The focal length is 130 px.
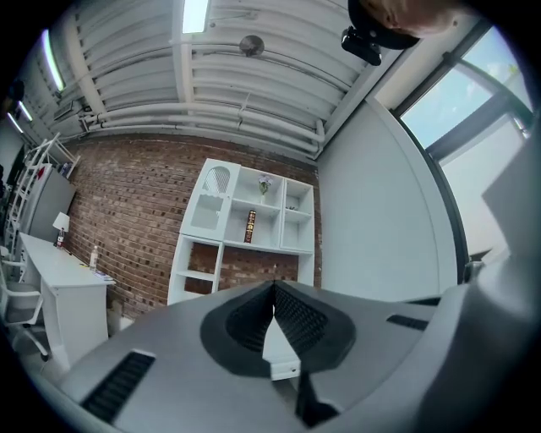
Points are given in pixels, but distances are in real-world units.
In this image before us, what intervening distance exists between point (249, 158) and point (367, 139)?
1.290 meters

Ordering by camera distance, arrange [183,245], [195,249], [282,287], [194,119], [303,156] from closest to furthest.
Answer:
[282,287] < [183,245] < [195,249] < [194,119] < [303,156]

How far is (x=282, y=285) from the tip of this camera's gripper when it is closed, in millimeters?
14

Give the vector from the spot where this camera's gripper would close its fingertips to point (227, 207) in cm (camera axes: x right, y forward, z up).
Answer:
(-31.4, 76.8, 12.1)

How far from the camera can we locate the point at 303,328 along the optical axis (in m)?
0.064

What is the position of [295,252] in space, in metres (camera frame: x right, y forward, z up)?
(0.191, 0.961, -0.275)

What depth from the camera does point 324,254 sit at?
1.304 m

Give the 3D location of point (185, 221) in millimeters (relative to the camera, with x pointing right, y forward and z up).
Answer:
(-575, 768, -33)

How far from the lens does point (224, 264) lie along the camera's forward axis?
1038mm

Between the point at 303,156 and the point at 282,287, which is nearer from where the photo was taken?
the point at 282,287

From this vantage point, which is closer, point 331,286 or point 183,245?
point 183,245

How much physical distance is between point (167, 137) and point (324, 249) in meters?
2.448

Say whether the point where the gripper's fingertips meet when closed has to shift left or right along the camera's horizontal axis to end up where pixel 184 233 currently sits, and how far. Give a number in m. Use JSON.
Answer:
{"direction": "left", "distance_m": 0.575}

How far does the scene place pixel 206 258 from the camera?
1.013 m

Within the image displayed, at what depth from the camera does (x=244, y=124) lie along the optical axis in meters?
1.247

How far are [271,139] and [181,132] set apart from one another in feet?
4.067

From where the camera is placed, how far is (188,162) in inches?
49.14

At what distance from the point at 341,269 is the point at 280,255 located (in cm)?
58.6

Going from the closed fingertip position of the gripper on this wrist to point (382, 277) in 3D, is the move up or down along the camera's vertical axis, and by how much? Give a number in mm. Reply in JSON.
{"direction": "down", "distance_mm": 363}

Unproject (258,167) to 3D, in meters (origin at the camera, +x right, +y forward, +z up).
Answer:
(-0.151, 1.467, 0.602)

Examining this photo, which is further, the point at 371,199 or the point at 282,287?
the point at 371,199

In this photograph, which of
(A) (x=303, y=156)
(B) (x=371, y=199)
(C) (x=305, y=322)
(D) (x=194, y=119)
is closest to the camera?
(C) (x=305, y=322)

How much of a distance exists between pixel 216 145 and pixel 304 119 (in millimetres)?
1212

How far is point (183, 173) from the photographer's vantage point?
3.918ft

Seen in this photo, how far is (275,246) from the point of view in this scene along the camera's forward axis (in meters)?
0.935

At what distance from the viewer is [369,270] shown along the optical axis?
2.533ft

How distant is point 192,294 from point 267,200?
3.453ft
